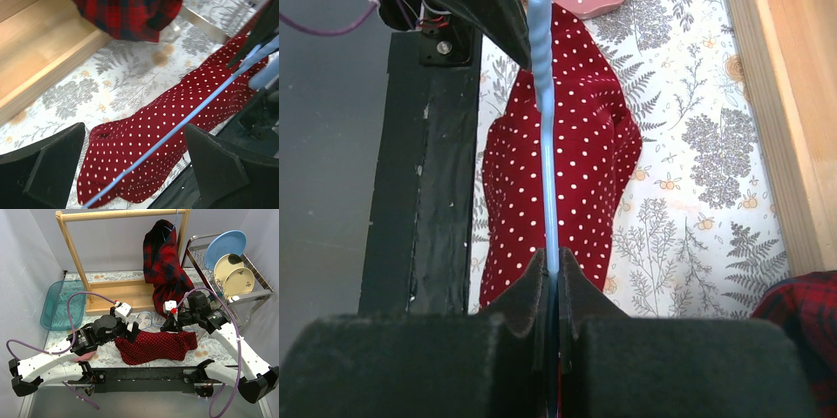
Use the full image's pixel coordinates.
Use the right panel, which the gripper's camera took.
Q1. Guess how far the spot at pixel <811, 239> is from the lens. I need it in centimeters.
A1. Around 33.8 cm.

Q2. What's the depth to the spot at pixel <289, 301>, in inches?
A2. The depth is 15.0 in.

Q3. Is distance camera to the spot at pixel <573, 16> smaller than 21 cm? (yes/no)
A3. No

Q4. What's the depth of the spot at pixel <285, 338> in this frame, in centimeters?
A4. Roughly 37.2 cm from the viewpoint.

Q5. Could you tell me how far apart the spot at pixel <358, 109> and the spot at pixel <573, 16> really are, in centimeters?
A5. 31.4 cm

